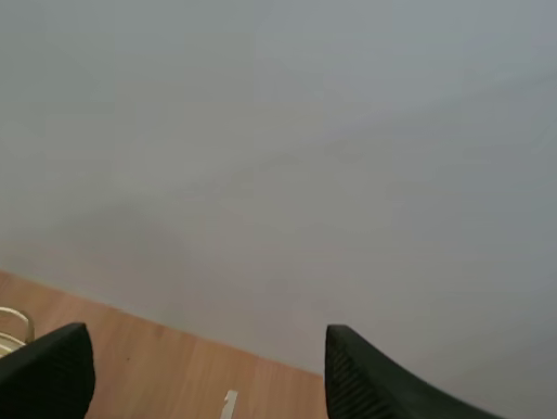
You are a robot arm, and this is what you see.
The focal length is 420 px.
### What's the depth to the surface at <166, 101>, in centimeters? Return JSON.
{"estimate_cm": 34.4}

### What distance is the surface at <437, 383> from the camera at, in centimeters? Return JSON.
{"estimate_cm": 50.5}

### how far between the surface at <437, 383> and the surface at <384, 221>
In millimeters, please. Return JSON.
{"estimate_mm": 255}

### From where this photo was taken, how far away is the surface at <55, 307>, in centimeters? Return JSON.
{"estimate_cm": 51.0}

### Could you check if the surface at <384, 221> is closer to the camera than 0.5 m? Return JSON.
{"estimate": true}

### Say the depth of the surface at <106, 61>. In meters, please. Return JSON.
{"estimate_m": 0.331}

